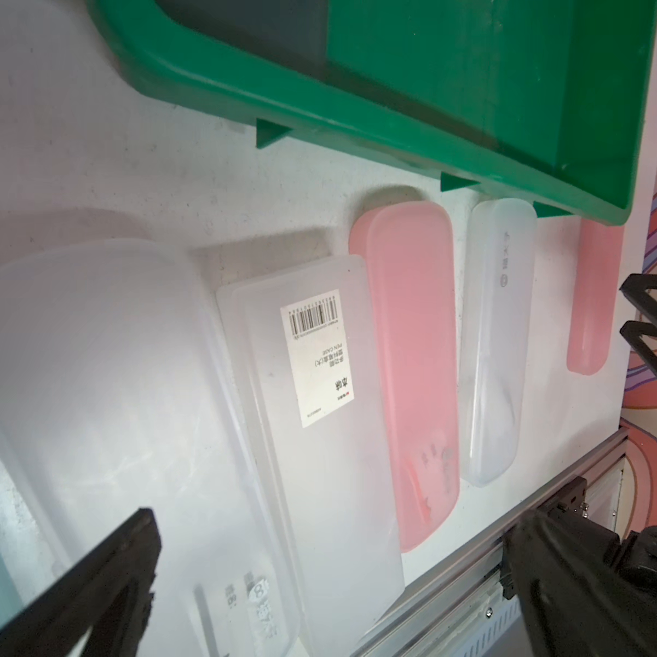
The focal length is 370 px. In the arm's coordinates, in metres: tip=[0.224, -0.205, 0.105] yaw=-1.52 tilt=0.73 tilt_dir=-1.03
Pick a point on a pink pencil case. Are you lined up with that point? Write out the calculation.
Pink pencil case: at (399, 236)
Going straight down, the gripper lands at: (216, 423)
Offset right in the image: about 0.106 m
Offset up in the image: about 0.079 m
Image right, in the arm's axes = (cos(yaw), sin(yaw)) = (cos(-1.52), sin(-1.52)) = (0.051, -0.999)
Image up, in the arm's axes = (-sin(yaw), cos(yaw)) = (0.999, 0.051)
Move = offset right * image right + offset up * image up = 0.106 * (0.051, -0.999) + 0.079 * (0.999, 0.051) = (0.084, -0.102) m
Goal = tip + move = (0.224, -0.205) + (0.084, -0.102) = (0.308, -0.307) m
Distance to move = sqrt(0.084^2 + (-0.102)^2) = 0.132 m
Lined up (within 0.02 m)? 0.132 >= 0.02, so no
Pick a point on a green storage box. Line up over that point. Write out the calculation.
Green storage box: at (487, 94)
Going straight down, the gripper lands at: (216, 423)
Offset right in the image: about 0.203 m
Offset up in the image: about 0.174 m
Image right, in the arm's axes = (cos(yaw), sin(yaw)) = (cos(-1.52), sin(-1.52)) = (0.051, -0.999)
Image up, in the arm's axes = (-sin(yaw), cos(yaw)) = (0.999, 0.051)
Move = offset right * image right + offset up * image up = 0.203 * (0.051, -0.999) + 0.174 * (0.999, 0.051) = (0.184, -0.194) m
Goal = tip + move = (0.224, -0.205) + (0.184, -0.194) = (0.408, -0.399) m
Distance to move = sqrt(0.184^2 + (-0.194)^2) = 0.267 m
Lined up already (within 0.02 m)? 0.267 >= 0.02, so no
